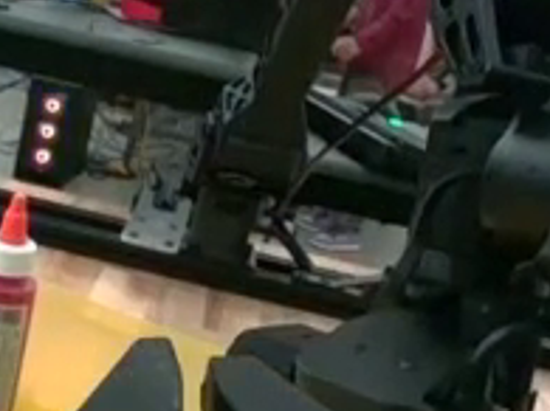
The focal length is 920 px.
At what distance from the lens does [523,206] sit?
0.307 metres

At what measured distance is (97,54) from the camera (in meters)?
0.982

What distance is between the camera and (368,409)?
29.8 cm

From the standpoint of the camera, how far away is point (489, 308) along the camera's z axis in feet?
1.049

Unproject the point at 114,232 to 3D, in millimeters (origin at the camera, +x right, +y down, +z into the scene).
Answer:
(-171, 28, 950)

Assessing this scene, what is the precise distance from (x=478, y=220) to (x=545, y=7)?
0.244ft

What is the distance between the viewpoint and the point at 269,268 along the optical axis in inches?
37.80

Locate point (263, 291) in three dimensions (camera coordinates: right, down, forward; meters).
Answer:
(-0.015, 0.086, 0.917)

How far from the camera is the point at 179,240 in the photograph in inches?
37.29

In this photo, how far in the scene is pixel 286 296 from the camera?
91.9cm

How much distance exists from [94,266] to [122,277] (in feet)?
0.102

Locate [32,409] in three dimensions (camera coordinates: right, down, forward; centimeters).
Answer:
(-13.3, 11.2, 48.5)

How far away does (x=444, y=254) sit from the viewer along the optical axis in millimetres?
334

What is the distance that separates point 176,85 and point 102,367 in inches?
20.61

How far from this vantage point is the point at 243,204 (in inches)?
35.91
